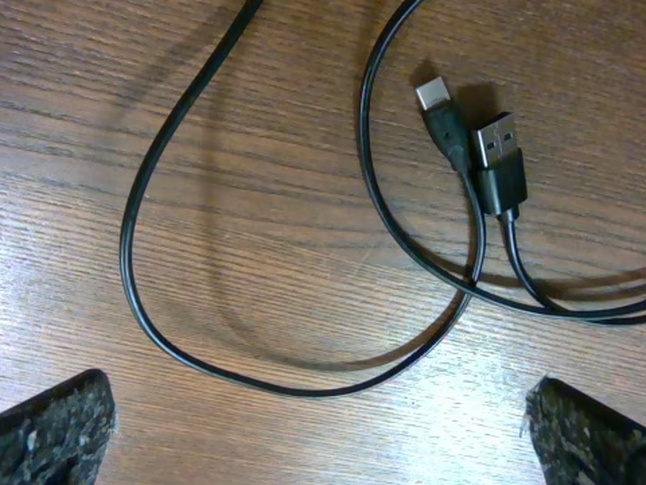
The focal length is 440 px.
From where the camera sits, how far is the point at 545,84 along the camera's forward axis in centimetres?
13.0

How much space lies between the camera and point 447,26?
0.402 feet

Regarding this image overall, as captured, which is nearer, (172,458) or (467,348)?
(467,348)

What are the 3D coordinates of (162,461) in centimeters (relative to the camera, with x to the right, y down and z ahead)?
(-7.1, 9.6, 19.3)

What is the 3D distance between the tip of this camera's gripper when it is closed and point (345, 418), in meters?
0.099

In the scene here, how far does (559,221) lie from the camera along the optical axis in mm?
148

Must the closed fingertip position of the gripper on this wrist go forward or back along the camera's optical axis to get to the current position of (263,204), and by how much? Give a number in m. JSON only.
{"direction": "forward", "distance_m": 0.049}

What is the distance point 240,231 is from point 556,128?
0.351 ft

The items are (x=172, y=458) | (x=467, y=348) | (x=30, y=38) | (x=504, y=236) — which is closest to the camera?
(x=30, y=38)

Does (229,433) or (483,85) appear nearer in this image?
(483,85)

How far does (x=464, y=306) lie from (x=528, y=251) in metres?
0.030

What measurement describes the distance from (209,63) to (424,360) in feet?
0.428

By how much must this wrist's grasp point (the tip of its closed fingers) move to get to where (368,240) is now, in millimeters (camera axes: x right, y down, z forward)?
(14, -35, 55)

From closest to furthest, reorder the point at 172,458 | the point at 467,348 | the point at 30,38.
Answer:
the point at 30,38, the point at 467,348, the point at 172,458

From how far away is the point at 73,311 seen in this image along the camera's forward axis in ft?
0.523

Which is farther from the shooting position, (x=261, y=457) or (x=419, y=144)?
(x=261, y=457)

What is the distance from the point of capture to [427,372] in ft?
0.574

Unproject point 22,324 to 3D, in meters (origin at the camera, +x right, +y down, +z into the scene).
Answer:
(-0.110, 0.030, 0.161)

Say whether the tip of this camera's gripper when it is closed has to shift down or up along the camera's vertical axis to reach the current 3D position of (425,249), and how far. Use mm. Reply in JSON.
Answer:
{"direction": "up", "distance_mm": 31}

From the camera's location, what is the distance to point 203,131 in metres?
0.134

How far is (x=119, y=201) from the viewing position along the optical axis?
5.60 inches

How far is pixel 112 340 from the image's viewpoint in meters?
0.165

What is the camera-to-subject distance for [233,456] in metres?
0.192

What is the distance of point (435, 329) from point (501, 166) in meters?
0.067

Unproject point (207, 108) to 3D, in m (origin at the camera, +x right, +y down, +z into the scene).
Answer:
(-0.034, -0.040, 0.131)

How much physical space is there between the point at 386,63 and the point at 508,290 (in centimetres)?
9.2

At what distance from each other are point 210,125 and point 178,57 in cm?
2.1
